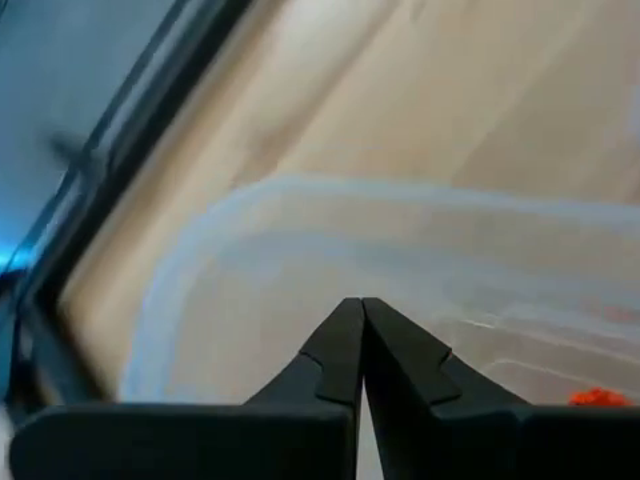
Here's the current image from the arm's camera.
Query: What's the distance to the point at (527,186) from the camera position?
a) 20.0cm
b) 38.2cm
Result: a
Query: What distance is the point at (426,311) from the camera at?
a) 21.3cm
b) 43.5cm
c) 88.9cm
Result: a
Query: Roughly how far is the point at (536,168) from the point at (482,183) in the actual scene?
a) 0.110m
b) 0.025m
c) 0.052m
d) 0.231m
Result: b
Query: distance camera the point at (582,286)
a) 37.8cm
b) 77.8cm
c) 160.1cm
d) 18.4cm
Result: d
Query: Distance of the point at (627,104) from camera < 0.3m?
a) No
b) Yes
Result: b
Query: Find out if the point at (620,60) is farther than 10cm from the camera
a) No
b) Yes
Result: b
